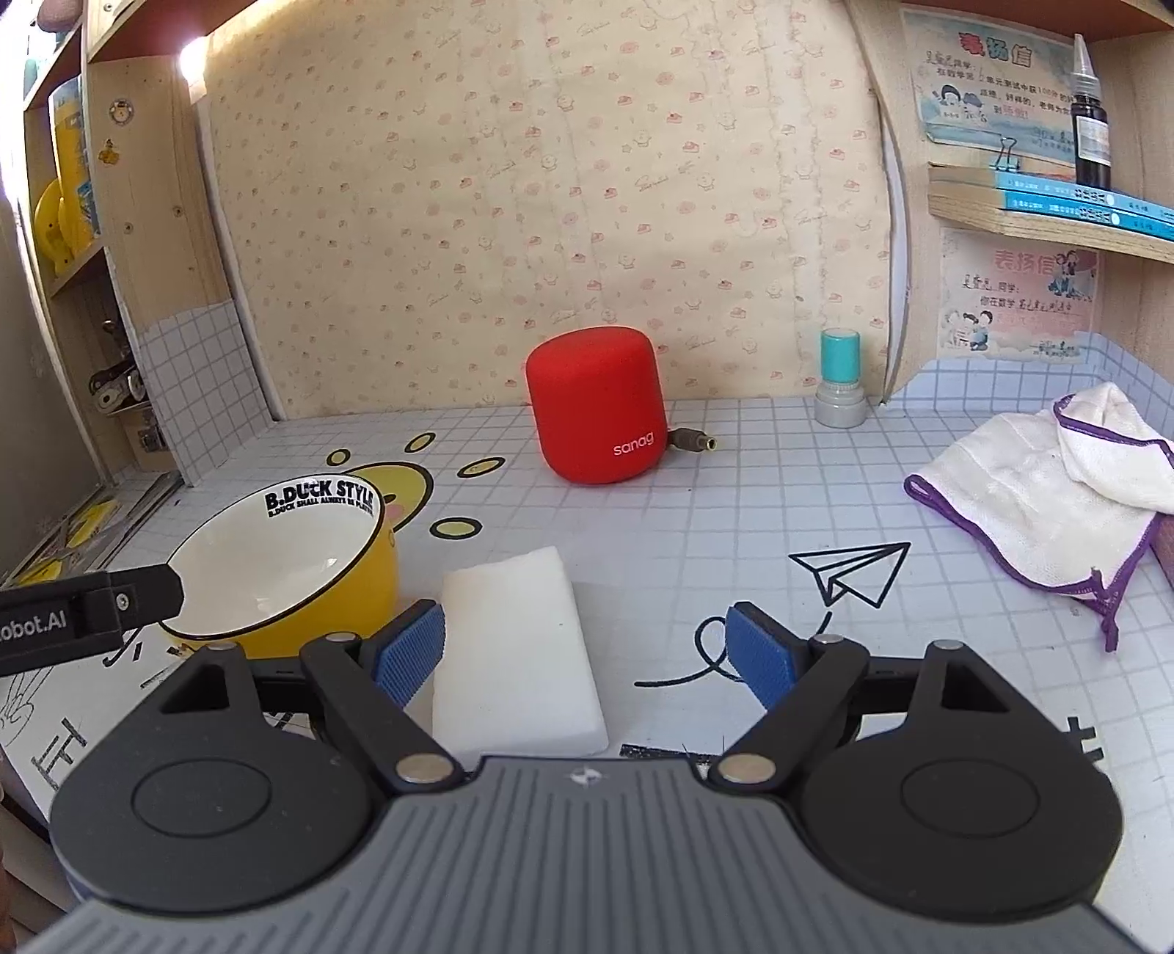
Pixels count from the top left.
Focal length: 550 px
Question: Does reaching the white sponge block at (515, 684) with the camera take a longer move than reaching the red cylindrical speaker?
Answer: No.

Question: If this were one lens of a stereo pair, which would show the smaller disparity between left and right images: the white sponge block at (515, 684) or the red cylindrical speaker?
Answer: The red cylindrical speaker.

